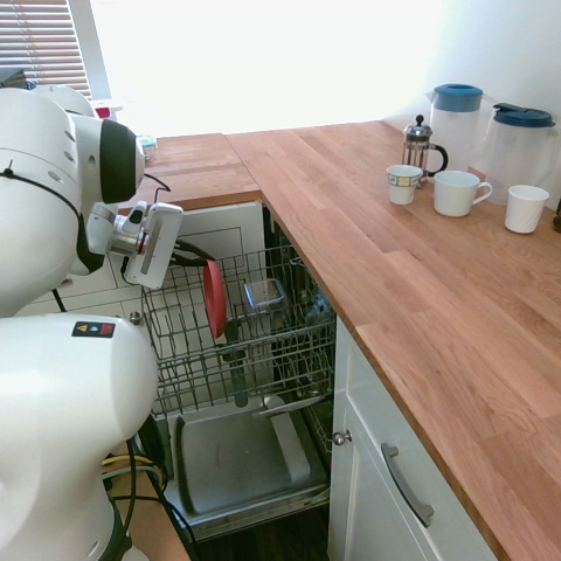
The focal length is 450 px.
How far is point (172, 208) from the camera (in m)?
1.01
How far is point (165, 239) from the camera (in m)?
1.03
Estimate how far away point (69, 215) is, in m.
0.73
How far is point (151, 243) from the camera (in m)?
1.03
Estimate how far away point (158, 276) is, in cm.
105.7
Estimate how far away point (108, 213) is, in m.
0.90
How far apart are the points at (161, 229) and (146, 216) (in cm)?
4.4
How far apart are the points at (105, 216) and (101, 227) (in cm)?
2.4
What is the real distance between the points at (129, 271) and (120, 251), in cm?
5.6
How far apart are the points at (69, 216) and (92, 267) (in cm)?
16.7
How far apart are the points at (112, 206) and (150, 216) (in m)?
0.10
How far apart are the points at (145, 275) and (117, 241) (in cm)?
10.5
